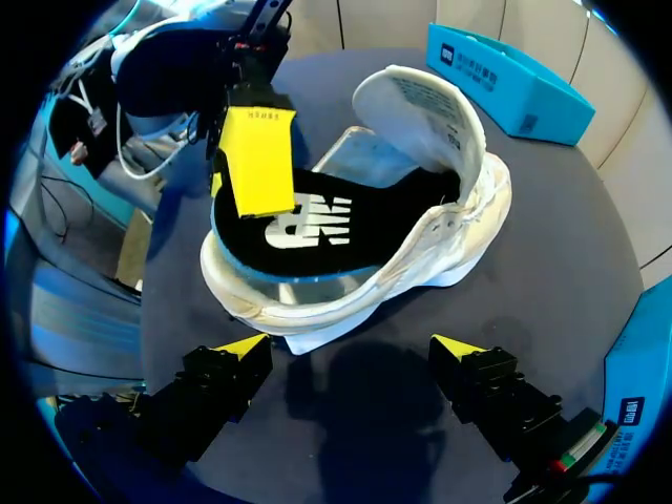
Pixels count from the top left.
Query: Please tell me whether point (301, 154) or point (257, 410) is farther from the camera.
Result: point (301, 154)
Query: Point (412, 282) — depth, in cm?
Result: 13.0
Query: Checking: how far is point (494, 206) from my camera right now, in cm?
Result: 15.7
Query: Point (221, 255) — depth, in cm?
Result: 9.0
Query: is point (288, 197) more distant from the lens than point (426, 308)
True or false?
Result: false
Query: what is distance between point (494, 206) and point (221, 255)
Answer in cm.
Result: 19.9
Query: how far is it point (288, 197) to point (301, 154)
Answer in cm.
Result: 23.9
